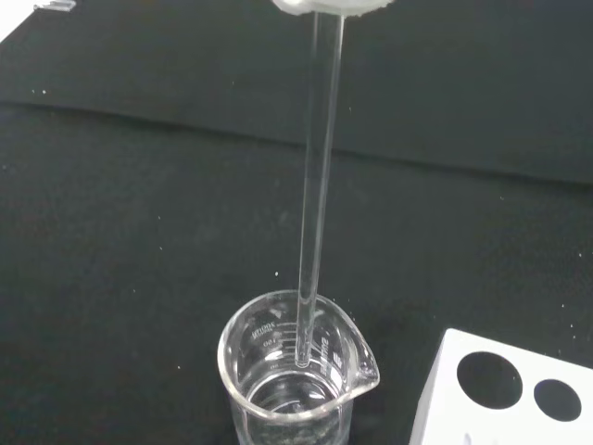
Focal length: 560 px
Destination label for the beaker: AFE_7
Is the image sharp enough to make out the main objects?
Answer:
Yes, the main objects are clear enough to make out, though the picture is a little soft.
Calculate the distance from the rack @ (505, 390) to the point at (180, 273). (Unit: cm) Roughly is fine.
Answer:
24 cm
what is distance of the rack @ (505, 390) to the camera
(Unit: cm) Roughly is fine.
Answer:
27 cm
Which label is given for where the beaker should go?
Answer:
The beaker should go to AFE_7.
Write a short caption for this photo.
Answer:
A glass rod dips into a beaker on a black work surface.
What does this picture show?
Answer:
A thin glass rod is held upright with its lower end inside a clear glass beaker on a black surface, with part of a white holder with round holes at the lower right.
